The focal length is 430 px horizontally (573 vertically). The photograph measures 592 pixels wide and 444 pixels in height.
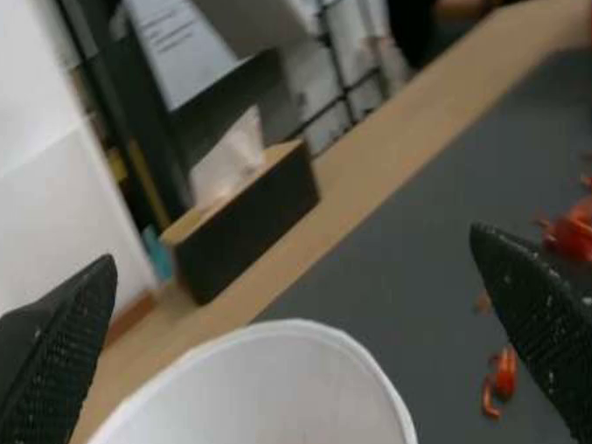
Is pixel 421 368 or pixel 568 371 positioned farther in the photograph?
pixel 421 368

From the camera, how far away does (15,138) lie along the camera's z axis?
56.2cm

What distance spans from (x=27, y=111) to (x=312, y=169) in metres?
0.414

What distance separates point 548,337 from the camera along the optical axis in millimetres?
100

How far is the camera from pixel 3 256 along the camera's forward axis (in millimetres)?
569

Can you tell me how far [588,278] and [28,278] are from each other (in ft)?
2.192

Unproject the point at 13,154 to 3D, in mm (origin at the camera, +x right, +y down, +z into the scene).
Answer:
(-396, -71, 562)

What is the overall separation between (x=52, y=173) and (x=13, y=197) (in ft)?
0.187

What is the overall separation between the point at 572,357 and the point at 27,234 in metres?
0.657

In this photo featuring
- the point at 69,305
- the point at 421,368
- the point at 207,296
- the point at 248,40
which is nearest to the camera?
the point at 69,305

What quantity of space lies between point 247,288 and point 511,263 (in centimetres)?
42.6

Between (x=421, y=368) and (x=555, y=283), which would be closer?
(x=555, y=283)

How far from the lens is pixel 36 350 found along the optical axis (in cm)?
8.3

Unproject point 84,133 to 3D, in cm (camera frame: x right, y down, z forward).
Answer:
(-30.9, -9.7, 59.7)

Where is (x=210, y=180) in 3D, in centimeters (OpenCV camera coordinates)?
(-12.0, -4.3, 59.1)

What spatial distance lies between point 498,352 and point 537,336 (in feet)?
0.769

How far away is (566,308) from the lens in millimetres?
93

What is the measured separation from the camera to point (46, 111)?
57.9cm

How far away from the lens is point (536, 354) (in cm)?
10.5

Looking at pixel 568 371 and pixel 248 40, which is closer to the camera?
pixel 568 371

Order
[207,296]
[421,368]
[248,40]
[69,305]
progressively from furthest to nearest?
[248,40], [207,296], [421,368], [69,305]

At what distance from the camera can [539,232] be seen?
38.7 centimetres

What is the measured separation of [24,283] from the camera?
586 millimetres
